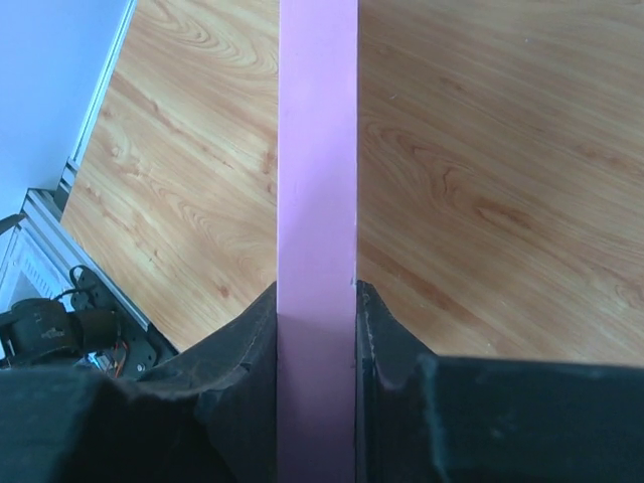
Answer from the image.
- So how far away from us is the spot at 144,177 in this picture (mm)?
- It's roughly 609mm from the lens.
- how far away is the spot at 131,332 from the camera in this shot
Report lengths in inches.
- The camera is 24.3in from the spot at 131,332.
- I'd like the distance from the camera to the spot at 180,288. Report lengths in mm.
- Its depth is about 578mm.
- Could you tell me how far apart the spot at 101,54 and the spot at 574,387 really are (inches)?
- About 32.8in, straight-line.
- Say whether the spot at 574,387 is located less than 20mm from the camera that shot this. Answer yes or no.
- No
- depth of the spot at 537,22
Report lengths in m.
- It's 0.358m away.
